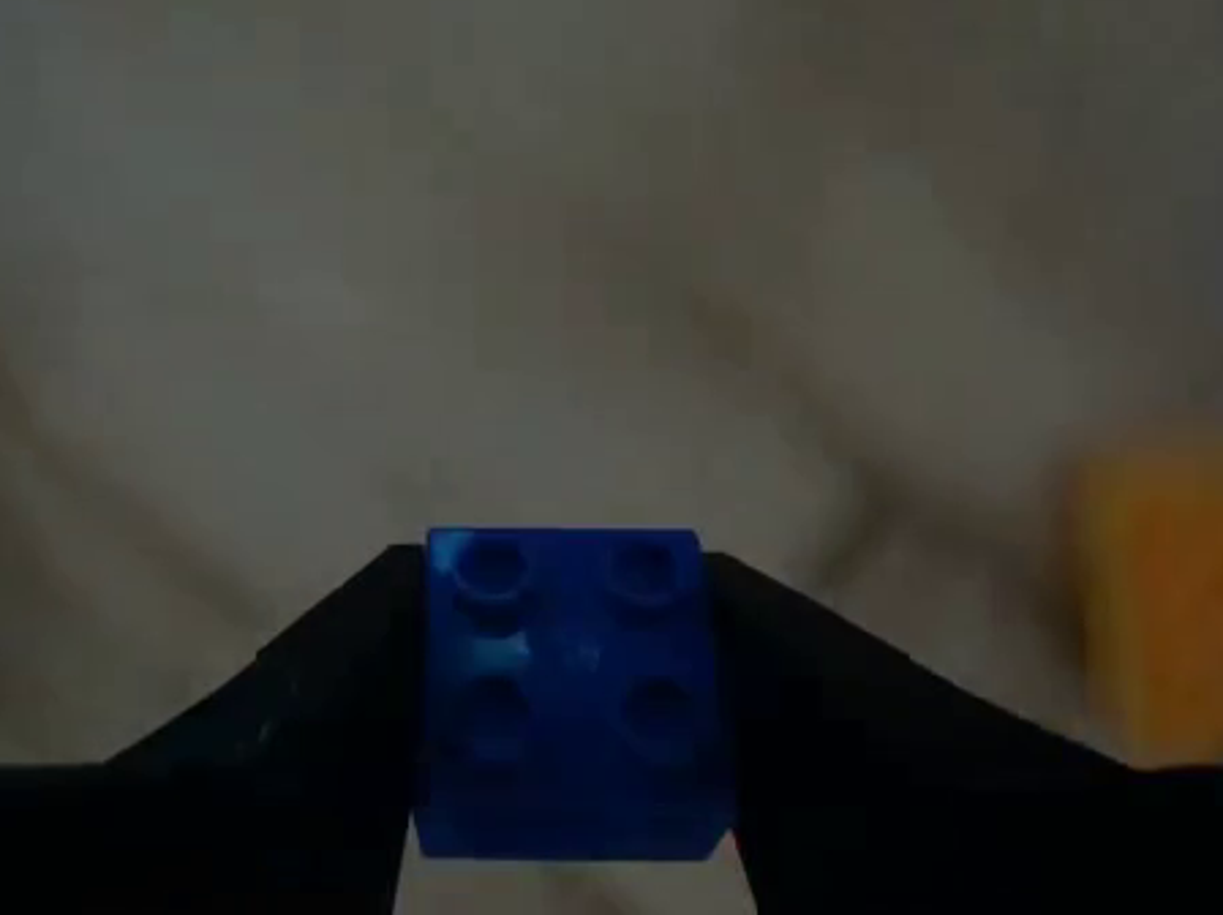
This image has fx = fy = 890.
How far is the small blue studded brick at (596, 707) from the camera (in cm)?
9.1
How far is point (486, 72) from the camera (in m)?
0.196
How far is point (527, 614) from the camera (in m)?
0.093
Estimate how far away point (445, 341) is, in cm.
21.4
